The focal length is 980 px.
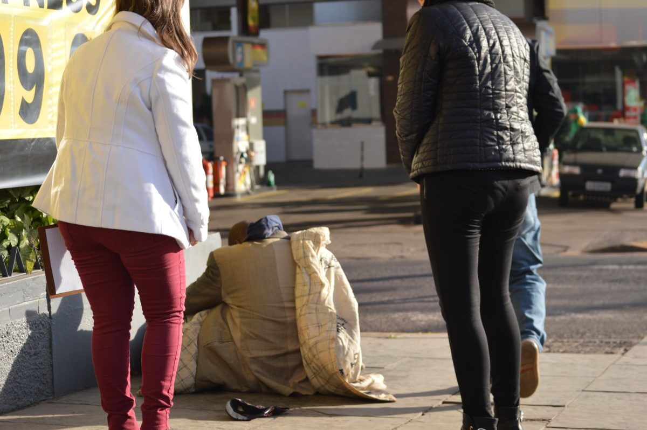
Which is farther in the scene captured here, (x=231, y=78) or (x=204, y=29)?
(x=204, y=29)

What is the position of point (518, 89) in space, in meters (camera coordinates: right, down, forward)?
(0.75, -0.48, 3.79)

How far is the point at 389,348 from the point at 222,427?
213 centimetres

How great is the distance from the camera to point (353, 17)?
35.3 metres

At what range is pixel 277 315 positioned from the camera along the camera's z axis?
5102 millimetres

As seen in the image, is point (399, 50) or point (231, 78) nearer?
point (231, 78)

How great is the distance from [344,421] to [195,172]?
1.64 m

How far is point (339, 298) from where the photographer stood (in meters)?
5.14

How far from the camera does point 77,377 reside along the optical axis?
5117mm

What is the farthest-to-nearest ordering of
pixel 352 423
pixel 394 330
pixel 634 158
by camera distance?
pixel 634 158
pixel 394 330
pixel 352 423

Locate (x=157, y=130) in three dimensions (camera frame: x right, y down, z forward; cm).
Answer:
(-56, -29, 332)

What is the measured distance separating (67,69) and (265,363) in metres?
2.15

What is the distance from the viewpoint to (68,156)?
3.38 meters

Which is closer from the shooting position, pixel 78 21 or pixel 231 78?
pixel 78 21

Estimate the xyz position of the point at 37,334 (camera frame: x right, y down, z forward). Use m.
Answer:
(-1.39, 0.58, 4.80)

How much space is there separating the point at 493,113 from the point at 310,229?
1.71 metres

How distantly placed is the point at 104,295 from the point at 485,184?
4.68 feet

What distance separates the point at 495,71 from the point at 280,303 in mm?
1922

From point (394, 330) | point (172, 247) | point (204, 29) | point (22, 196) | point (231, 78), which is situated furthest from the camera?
point (204, 29)

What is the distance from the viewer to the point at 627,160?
17.8 m

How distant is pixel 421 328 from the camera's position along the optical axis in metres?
7.49

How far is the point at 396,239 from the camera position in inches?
543

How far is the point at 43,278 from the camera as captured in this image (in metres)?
4.84
